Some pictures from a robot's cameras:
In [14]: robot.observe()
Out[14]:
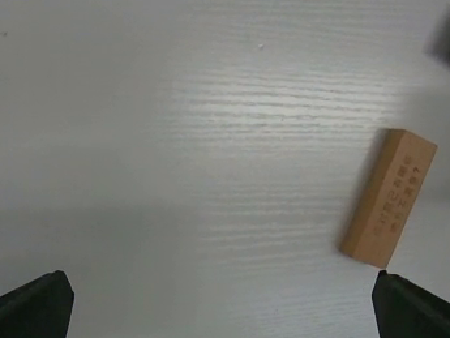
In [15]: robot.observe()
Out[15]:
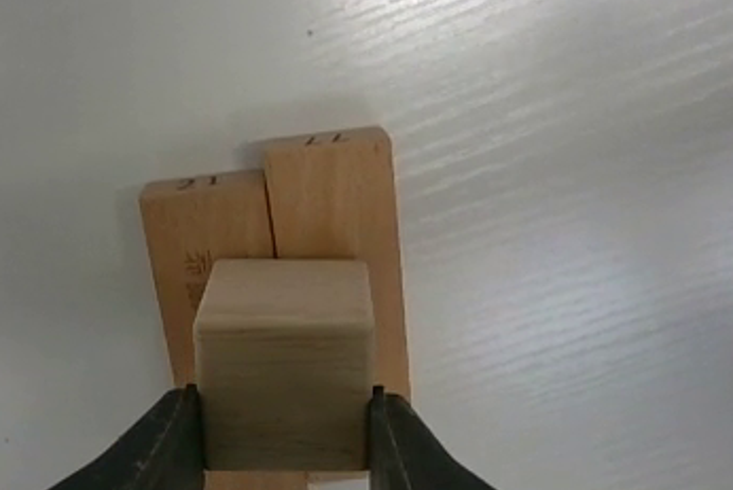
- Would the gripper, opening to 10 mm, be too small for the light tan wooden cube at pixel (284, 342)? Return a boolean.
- True
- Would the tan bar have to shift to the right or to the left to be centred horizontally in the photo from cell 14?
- Left.
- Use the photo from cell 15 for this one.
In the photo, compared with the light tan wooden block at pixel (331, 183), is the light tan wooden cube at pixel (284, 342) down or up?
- Down.
